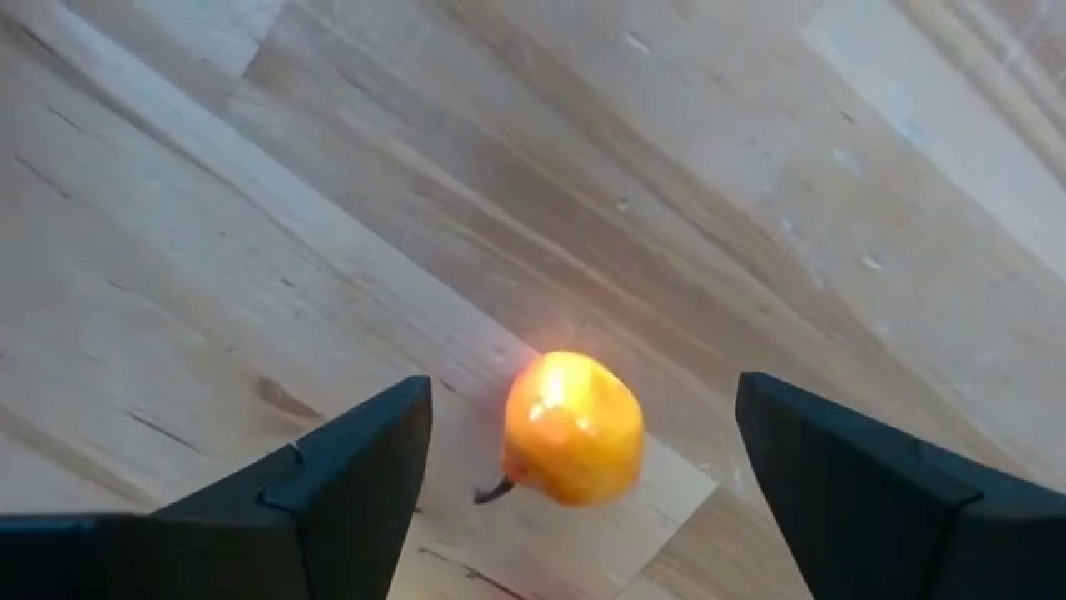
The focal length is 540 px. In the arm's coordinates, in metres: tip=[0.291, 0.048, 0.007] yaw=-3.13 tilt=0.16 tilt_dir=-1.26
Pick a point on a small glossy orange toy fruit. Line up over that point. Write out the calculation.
Small glossy orange toy fruit: pixel (573, 427)
Spot straight below the gripper: (598, 394)
Offset right in the image ≈ -0.005 m
Offset up in the image ≈ -0.004 m
Image right, in the arm's axes = (cos(yaw), sin(yaw)) = (cos(-3.13), sin(-3.13)) = (-1.000, -0.012)
Image up, in the arm's axes = (-sin(yaw), cos(yaw)) = (0.012, -1.000)
Move = offset right × image right + offset up × image up = -0.005 × (-1.000, -0.012) + (-0.004) × (0.012, -1.000) = (0.005, 0.004) m
New position = tip + move = (0.291, 0.048) + (0.005, 0.004) = (0.296, 0.052) m
Distance to move = √(0.005² + 0.004²) = 0.006 m
Already lined up (within 0.02 m)? 0.006 < 0.02, so yes
